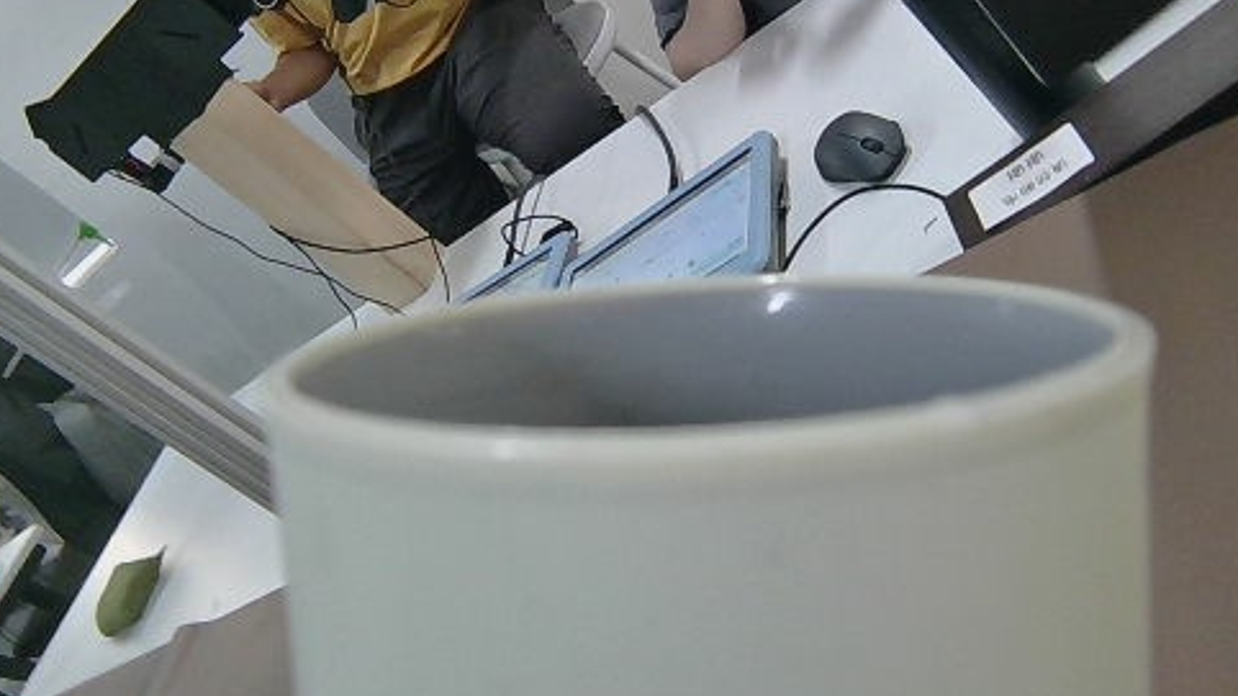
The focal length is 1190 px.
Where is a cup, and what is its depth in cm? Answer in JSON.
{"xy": [717, 563], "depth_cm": 9.2}
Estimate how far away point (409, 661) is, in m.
0.100
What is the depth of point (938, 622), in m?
0.097
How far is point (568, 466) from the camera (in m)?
0.092
